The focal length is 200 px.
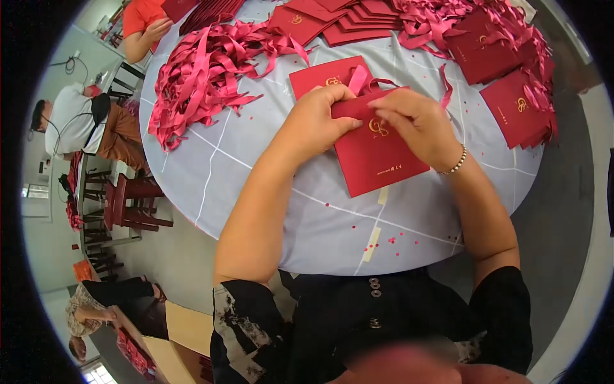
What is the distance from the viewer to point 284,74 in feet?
1.032

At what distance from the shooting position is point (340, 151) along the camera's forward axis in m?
0.276

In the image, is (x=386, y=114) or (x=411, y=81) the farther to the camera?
(x=411, y=81)

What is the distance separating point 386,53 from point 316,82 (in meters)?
0.153

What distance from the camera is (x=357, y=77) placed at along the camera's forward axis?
0.264 metres

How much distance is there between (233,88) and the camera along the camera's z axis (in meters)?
0.318

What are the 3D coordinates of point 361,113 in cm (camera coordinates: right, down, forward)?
(5.3, -11.0, 25.7)

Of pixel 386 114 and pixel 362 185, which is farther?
pixel 362 185

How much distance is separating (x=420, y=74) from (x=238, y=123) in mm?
360

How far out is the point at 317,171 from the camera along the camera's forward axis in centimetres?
30.4

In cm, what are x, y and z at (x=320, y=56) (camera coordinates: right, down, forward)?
(-0.6, -26.0, 31.2)

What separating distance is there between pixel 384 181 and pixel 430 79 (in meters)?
0.231

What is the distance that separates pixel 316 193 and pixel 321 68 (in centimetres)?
22.3

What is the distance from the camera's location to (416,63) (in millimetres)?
296

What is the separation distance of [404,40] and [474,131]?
23.4 centimetres

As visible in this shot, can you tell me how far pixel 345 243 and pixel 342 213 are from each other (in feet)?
0.151

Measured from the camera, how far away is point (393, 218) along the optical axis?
29.4 centimetres

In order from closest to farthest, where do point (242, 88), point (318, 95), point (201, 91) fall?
1. point (318, 95)
2. point (201, 91)
3. point (242, 88)

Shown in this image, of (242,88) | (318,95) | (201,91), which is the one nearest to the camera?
(318,95)

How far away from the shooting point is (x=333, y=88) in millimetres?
213

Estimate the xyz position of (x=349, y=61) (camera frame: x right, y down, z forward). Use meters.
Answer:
(0.047, -0.236, 0.298)

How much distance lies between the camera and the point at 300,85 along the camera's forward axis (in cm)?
30.3
